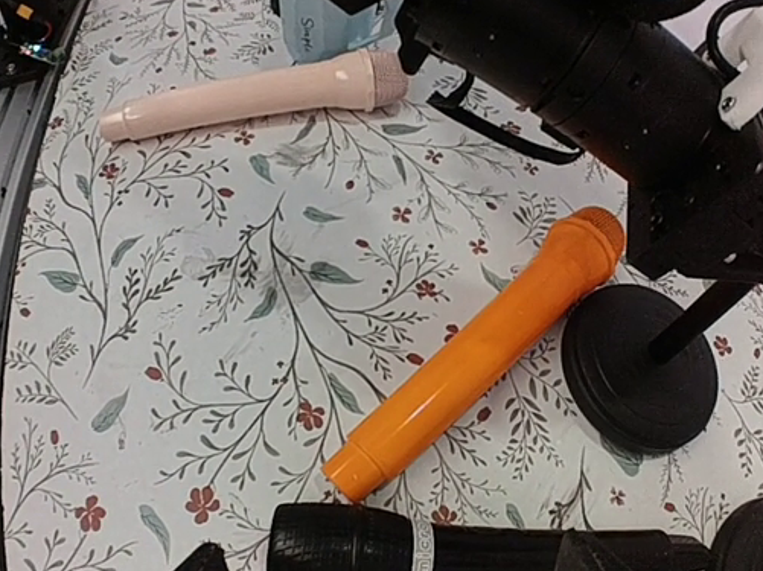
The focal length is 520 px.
Choose left or right: which side of the orange microphone at (585, 244) is the hand on in the photo?
1) right
2) left
Answer: 2)
To place the pink microphone at (358, 81) at the orange microphone at (585, 244), which direction across the image would it travel, left or right?
1) right
2) left
Answer: 1)
If the camera-carrying gripper advances 40 cm, do the fingertips stop short of the point even with the orange microphone at (585, 244)?
1) No
2) Yes
Answer: 1)
